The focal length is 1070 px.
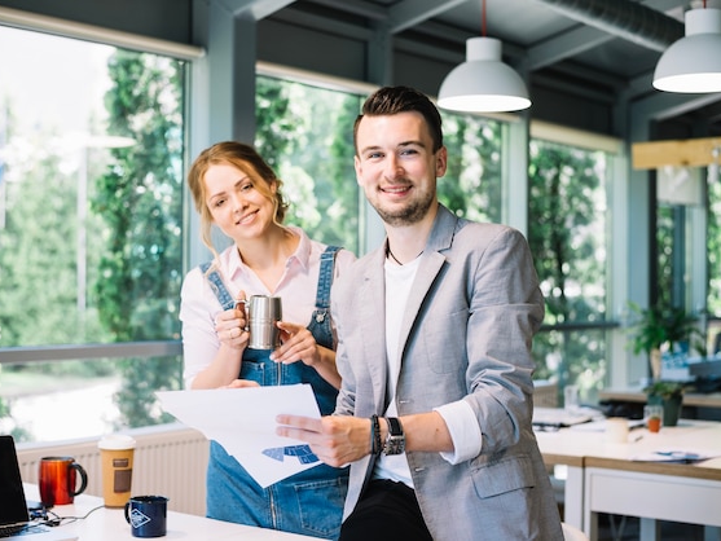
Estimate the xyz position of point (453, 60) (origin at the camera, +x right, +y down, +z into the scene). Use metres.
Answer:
(0.71, -1.59, 8.14)

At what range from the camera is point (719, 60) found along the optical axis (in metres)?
4.56

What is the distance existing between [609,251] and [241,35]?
18.2 ft

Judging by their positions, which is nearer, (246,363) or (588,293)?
(246,363)

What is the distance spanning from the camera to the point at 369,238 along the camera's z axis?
734 centimetres

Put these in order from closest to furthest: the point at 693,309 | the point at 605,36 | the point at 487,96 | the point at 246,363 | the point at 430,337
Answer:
the point at 430,337 < the point at 246,363 < the point at 487,96 < the point at 605,36 < the point at 693,309

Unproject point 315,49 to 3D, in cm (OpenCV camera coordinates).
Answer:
(-29, -142, 690)

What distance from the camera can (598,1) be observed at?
23.0 feet

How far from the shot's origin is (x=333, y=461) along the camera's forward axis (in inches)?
86.4

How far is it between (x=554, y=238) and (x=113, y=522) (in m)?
6.99

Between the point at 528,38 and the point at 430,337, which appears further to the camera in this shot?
the point at 528,38

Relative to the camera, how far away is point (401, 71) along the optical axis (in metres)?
7.71

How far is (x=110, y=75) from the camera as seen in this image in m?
5.72

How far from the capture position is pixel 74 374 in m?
5.51

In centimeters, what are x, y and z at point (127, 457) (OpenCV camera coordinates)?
(-69, 55, 319)

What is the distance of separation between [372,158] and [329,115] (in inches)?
186

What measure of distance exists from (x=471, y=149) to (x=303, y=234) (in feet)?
17.7

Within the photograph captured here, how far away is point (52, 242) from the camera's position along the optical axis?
5.42 metres

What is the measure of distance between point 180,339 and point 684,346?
470 centimetres

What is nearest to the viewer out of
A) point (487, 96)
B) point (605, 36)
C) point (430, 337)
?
point (430, 337)

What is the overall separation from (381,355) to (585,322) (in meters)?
7.62

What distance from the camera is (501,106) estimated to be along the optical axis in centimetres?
542

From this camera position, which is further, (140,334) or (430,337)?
(140,334)
